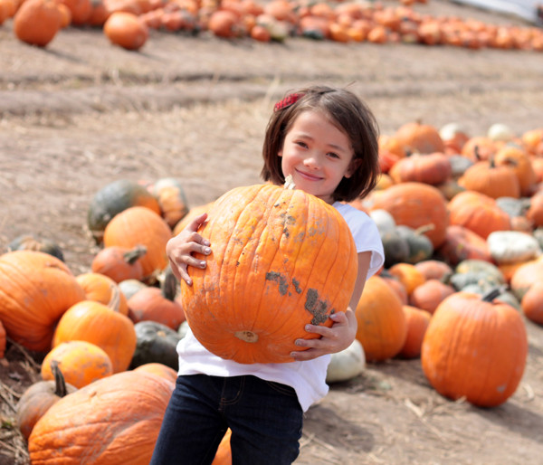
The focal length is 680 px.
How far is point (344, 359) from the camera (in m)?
4.863
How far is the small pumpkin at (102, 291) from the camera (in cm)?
459.4
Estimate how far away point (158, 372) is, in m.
3.718
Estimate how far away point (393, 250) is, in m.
6.736
